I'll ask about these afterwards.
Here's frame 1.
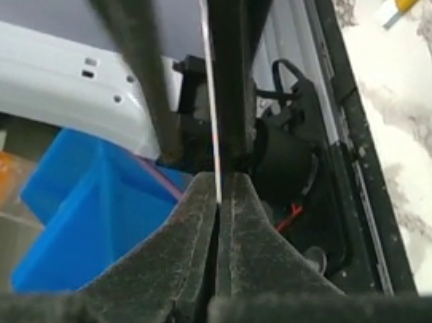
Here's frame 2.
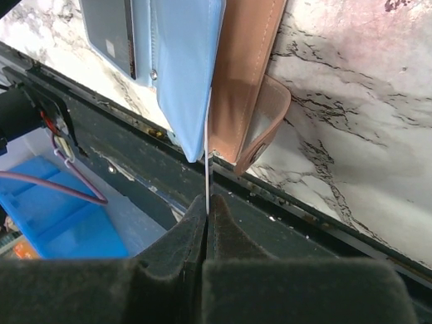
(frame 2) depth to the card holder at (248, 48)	141 mm.
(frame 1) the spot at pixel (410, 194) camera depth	445 mm.
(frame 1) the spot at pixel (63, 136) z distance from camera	766 mm.
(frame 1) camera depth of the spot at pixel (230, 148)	165 mm.
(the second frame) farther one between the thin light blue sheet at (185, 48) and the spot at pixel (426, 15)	The thin light blue sheet at (185, 48).
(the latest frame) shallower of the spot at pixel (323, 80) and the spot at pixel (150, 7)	The spot at pixel (323, 80).
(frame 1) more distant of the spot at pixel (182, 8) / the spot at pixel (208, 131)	The spot at pixel (182, 8).
